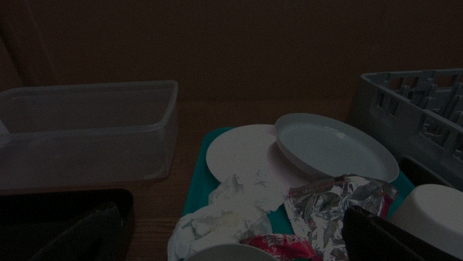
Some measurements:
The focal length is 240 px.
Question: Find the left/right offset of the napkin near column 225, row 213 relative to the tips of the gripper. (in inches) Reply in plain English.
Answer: 0.3 inches to the left to line up with the napkin near column 225, row 213.

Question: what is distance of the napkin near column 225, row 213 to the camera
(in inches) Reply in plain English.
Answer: Maybe 9.6 inches.

